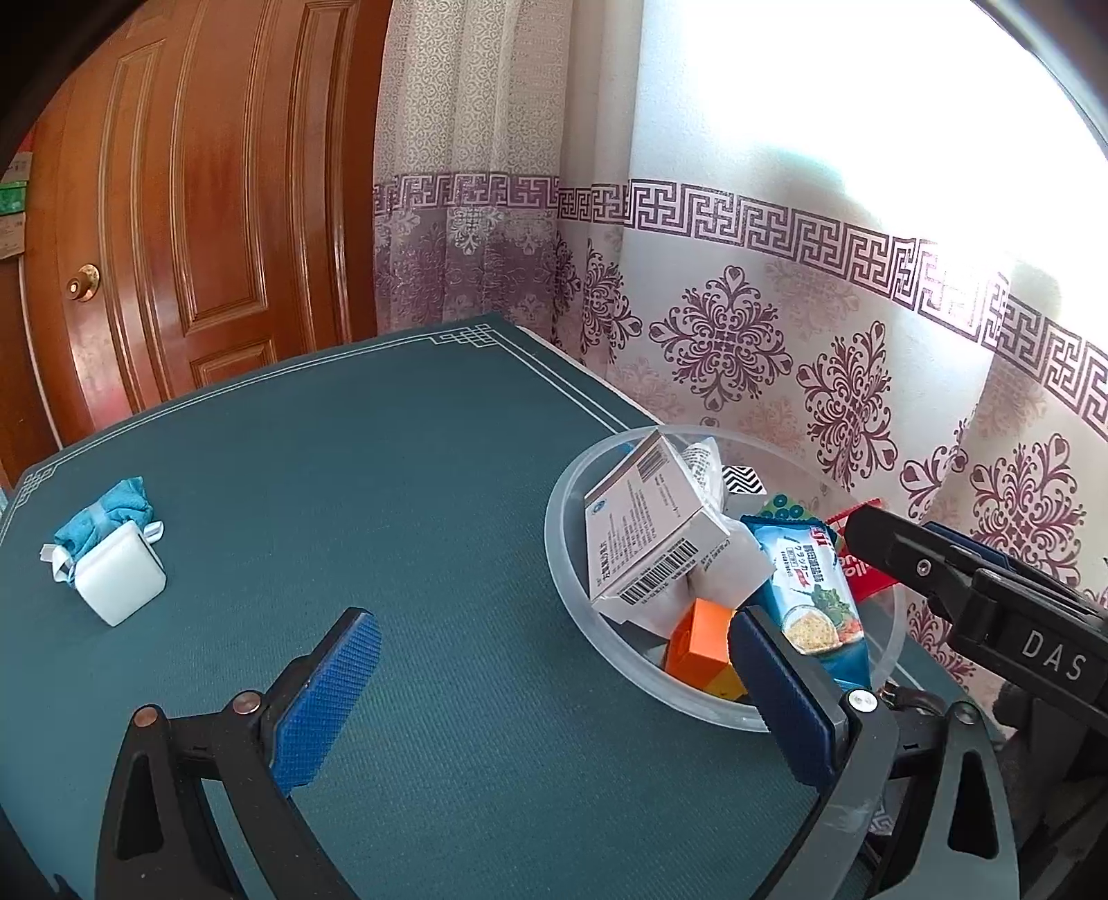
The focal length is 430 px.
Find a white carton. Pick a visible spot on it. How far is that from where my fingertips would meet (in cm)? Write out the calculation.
Where the fingertips would meet: at (557, 597), depth ≈ 13.1 cm
White carton: at (651, 523), depth ≈ 17.6 cm
Forward = object depth − fingertip depth = 17.6 − 13.1 = 4.5 cm
Right of the fingertips ≈ 4.0 cm
Down from the fingertips ≈ -1.9 cm
Straight-line distance = √(forward² + right² + down²) = √(4.5² + 4.0² + (-1.9)²) = 6.3 cm
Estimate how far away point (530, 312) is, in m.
0.568
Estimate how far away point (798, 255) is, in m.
0.286
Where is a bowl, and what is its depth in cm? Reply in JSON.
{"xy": [814, 489], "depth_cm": 27.9}
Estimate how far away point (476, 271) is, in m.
0.504
